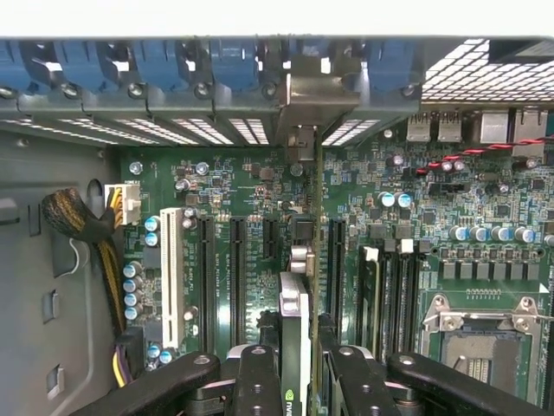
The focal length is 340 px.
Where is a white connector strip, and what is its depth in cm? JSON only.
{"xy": [170, 216], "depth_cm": 20.2}
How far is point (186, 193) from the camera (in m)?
0.21
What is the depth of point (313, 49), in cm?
9.4
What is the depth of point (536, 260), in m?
0.21
